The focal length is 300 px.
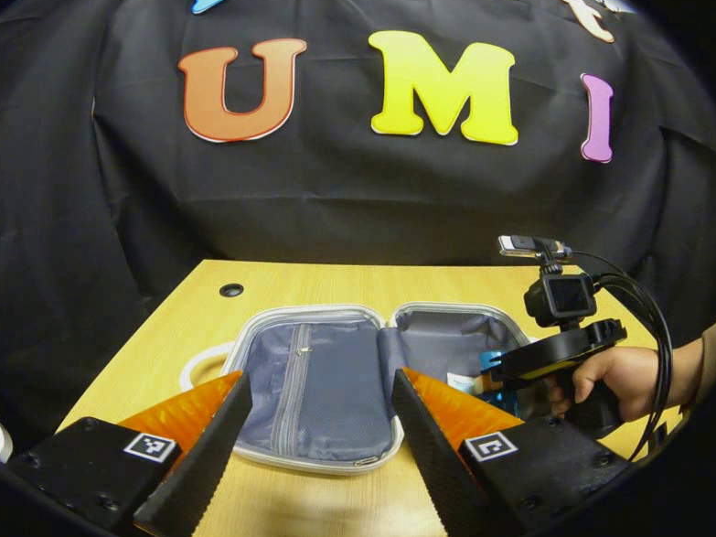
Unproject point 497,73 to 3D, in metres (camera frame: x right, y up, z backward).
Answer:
(0.330, 0.477, -0.448)

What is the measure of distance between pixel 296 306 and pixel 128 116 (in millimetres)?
662

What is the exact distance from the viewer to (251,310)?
1.635 feet

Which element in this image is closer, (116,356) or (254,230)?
(116,356)

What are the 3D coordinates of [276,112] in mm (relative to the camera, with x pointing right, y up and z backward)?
(-163, 369, -508)

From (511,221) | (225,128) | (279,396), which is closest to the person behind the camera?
(279,396)

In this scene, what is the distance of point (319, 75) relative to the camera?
1.552 feet

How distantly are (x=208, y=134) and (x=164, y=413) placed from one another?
648 mm

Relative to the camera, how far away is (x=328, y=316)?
1.374 ft

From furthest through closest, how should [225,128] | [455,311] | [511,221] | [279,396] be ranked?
[511,221] → [225,128] → [455,311] → [279,396]

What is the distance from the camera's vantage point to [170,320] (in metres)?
0.43

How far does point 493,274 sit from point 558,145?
410mm

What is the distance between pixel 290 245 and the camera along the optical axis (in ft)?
2.15

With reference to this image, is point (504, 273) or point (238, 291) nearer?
point (238, 291)

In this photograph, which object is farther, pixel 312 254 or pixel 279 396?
pixel 312 254

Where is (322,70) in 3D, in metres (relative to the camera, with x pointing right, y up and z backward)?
(-0.062, 0.463, -0.467)

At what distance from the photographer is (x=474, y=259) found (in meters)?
0.69

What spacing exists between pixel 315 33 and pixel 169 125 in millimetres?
415

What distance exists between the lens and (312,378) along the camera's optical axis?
0.32 m

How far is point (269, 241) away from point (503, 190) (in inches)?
22.24

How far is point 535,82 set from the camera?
449 millimetres

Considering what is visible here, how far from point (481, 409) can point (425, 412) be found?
2.5 cm

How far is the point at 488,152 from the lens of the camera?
54.8 centimetres
